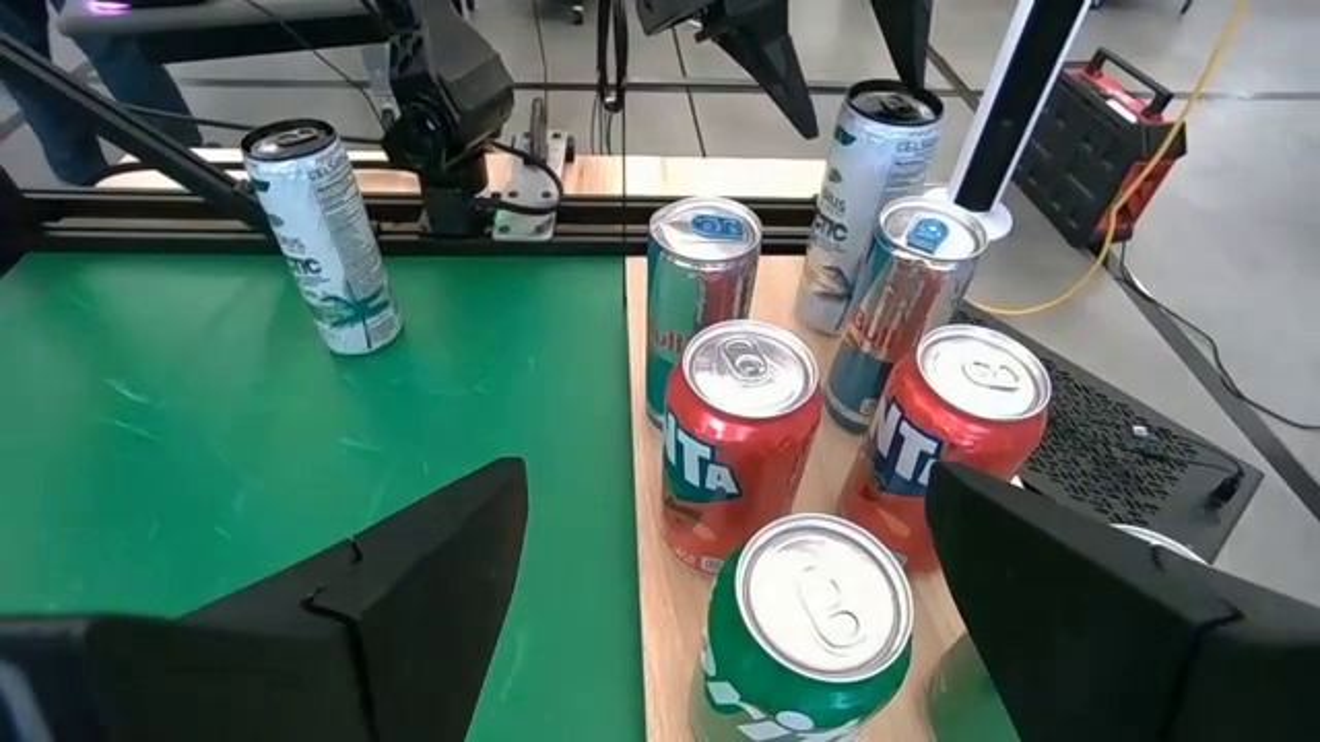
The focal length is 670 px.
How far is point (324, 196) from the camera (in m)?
0.399
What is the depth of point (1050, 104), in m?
2.179
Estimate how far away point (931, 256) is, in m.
0.310
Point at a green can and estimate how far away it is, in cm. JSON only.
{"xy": [826, 621], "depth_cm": 19.6}
